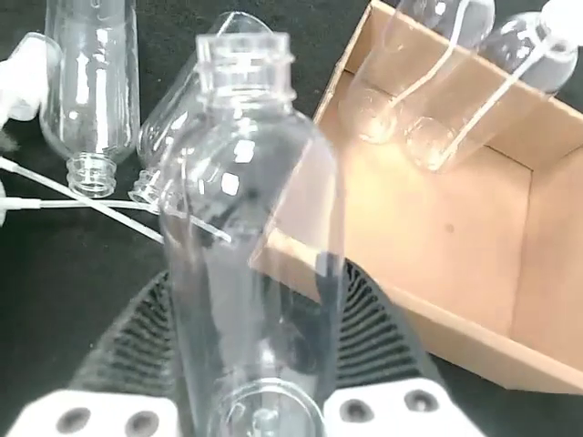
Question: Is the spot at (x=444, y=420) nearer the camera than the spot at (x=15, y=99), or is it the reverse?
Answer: The spot at (x=444, y=420).

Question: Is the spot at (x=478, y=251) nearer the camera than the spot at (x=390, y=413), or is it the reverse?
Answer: The spot at (x=390, y=413).

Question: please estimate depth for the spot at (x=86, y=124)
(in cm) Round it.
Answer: Approx. 20 cm.

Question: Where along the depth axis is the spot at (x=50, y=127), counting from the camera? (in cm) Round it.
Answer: Approx. 20 cm.

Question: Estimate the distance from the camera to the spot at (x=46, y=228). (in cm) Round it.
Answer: Approx. 21 cm.

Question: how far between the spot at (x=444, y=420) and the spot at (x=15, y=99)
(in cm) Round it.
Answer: Approx. 23 cm.

